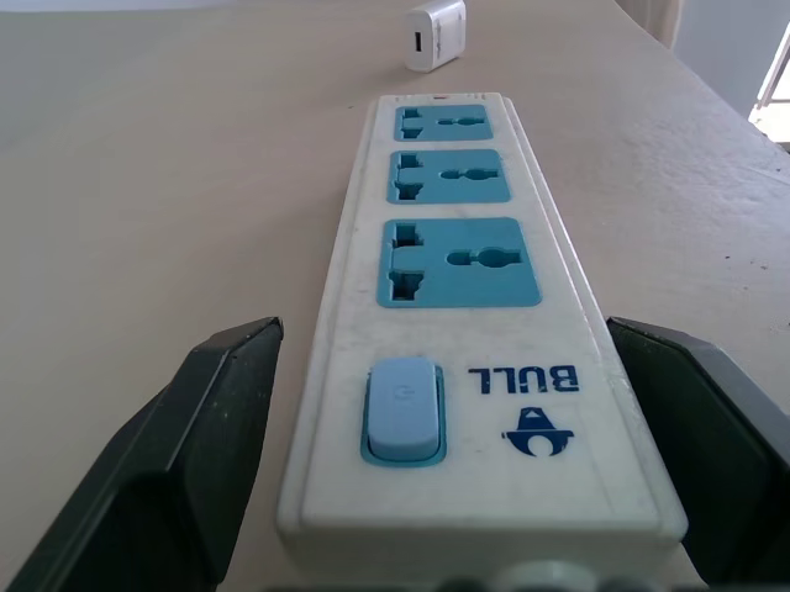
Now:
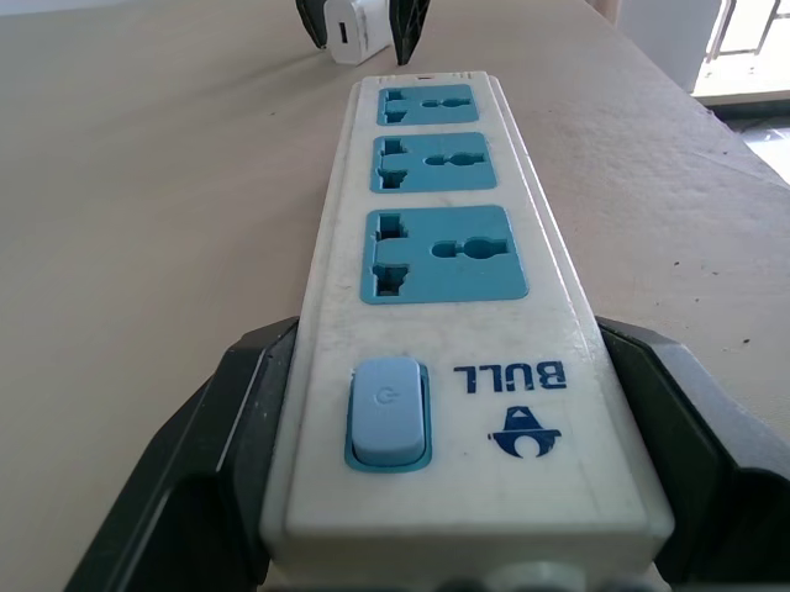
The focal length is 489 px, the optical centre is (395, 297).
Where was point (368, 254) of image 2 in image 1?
moved
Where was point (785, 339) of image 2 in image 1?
out of view
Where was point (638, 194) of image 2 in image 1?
[693, 198]
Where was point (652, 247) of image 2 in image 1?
[704, 242]
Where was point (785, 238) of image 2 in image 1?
out of view
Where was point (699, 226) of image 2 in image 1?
[750, 229]
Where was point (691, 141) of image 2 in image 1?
[746, 158]
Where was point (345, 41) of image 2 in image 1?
[418, 49]
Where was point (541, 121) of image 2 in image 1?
[601, 131]
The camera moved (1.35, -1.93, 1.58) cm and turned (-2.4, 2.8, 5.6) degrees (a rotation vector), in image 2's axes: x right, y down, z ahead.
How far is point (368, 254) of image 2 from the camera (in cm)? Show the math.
In image 1: it moved, so can't triangulate
Estimated depth ≈ 10.5 cm
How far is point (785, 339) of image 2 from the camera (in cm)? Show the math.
In image 1: out of view, so can't triangulate
Estimated depth ≈ 11.9 cm
